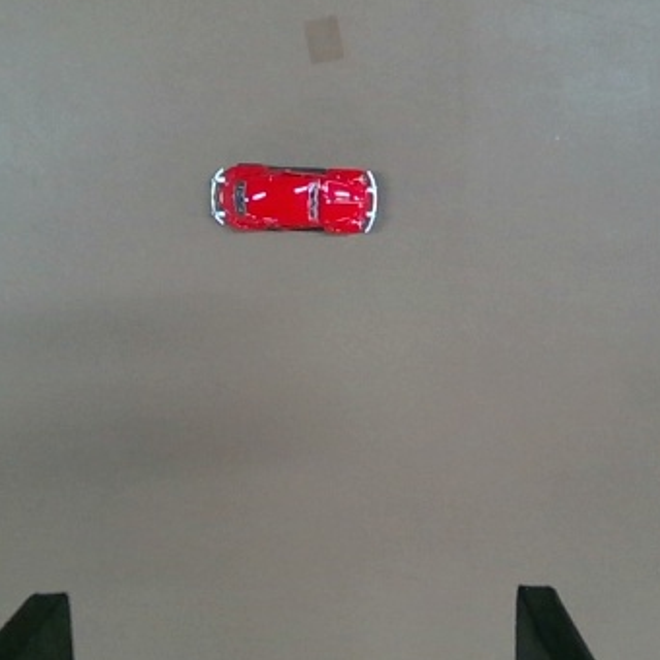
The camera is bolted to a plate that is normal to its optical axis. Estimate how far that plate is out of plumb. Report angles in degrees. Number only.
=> 77
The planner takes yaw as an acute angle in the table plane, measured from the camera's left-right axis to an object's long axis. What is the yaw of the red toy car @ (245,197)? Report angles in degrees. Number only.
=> 2
